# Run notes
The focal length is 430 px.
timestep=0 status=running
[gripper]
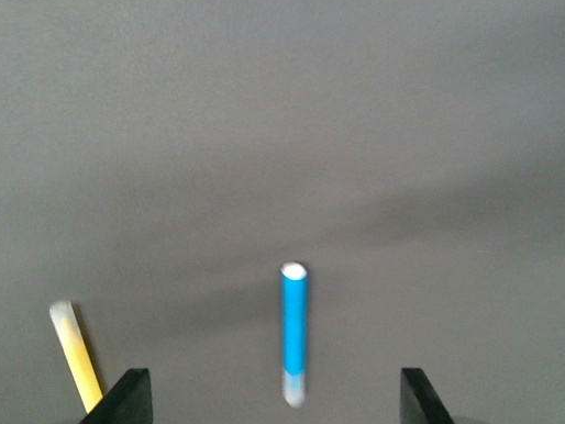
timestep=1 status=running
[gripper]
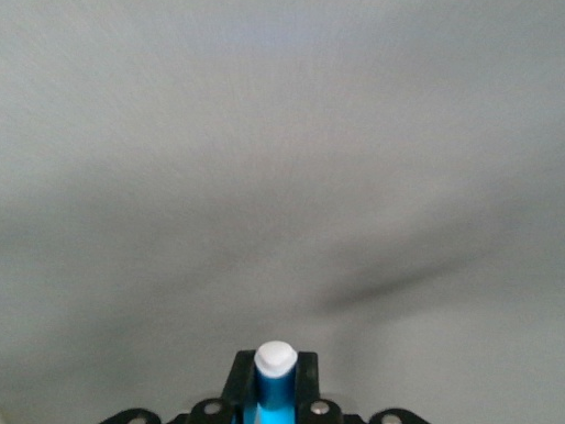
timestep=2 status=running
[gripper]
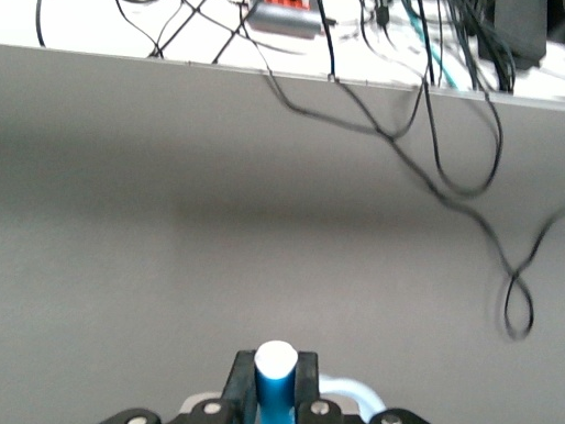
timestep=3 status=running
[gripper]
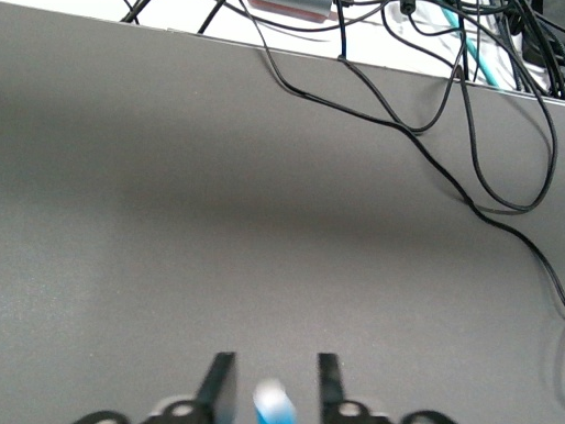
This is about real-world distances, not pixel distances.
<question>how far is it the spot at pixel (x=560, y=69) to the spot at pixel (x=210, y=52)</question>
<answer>14.8 inches</answer>
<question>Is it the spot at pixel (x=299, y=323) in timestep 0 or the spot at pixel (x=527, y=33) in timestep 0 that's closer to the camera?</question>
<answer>The spot at pixel (x=527, y=33) in timestep 0</answer>
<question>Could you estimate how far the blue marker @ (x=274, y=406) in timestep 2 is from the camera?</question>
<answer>5.7 inches</answer>
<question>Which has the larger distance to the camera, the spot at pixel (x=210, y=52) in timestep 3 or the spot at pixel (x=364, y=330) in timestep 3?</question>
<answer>The spot at pixel (x=210, y=52) in timestep 3</answer>
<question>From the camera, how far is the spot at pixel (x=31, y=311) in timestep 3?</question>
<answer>12.0 inches</answer>
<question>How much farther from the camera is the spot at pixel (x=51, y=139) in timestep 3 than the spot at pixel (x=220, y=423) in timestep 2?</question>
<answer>9.9 inches</answer>
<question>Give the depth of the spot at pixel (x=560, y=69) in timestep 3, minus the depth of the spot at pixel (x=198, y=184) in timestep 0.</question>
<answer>7.3 inches</answer>
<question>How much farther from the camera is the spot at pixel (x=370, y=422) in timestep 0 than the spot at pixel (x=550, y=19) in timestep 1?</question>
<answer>8.2 inches</answer>
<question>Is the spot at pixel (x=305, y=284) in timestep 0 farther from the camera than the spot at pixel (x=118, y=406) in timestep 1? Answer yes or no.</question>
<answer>Yes</answer>
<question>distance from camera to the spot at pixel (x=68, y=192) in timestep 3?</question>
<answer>13.6 inches</answer>
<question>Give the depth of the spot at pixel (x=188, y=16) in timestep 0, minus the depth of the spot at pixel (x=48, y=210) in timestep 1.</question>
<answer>2.0 inches</answer>
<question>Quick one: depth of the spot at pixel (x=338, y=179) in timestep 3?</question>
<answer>15.1 inches</answer>
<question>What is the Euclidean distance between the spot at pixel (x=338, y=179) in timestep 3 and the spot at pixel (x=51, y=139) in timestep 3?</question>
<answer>9.7 inches</answer>
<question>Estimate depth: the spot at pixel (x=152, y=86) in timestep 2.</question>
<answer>19.7 inches</answer>
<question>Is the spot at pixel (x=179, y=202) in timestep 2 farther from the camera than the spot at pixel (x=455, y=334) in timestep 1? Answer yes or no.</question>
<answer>Yes</answer>
